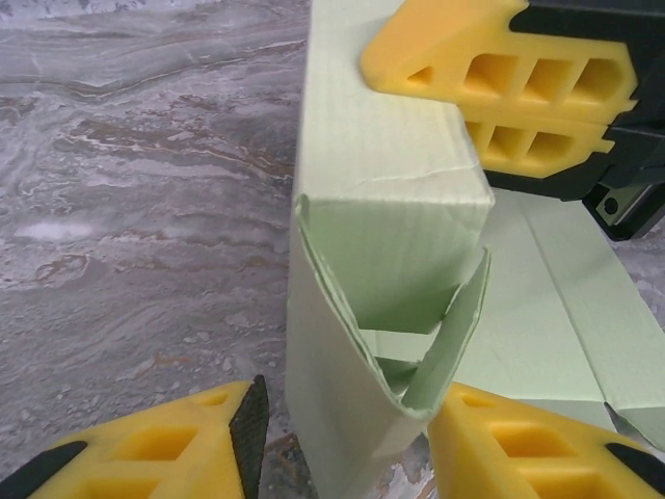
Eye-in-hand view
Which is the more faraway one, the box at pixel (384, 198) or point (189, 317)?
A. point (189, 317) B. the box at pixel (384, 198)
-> A.
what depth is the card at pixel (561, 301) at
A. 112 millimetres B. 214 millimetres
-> B.
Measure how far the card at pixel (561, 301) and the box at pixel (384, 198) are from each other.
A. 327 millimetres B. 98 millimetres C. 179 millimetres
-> C.
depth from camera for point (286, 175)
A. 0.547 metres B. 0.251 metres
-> B.
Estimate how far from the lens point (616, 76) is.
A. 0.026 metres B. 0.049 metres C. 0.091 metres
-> C.
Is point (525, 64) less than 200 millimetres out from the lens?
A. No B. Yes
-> B.
